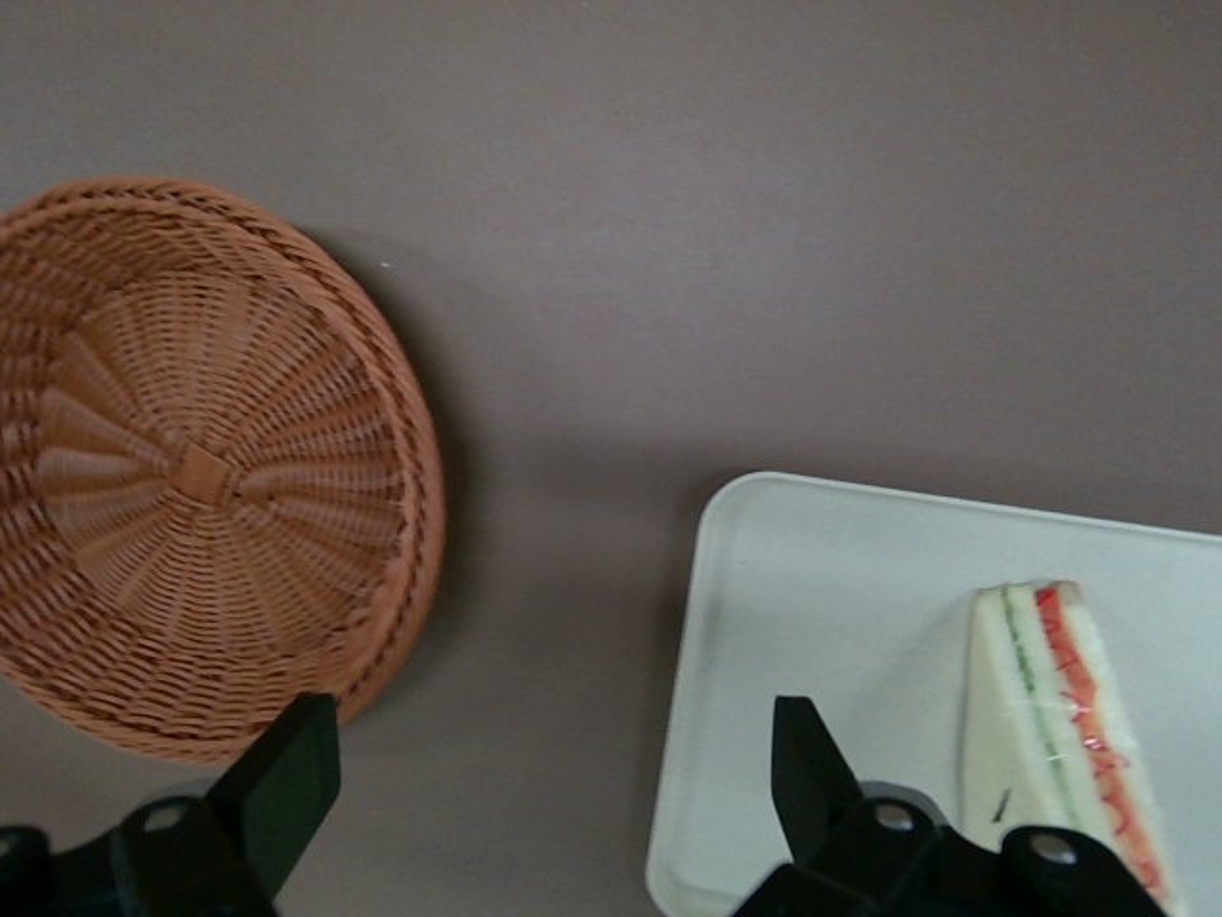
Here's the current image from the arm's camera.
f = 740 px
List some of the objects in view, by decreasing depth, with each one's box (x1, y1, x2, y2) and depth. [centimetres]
1. brown wicker basket: [0, 180, 443, 762]; 40.2 cm
2. white tray: [647, 474, 1222, 917]; 38.2 cm

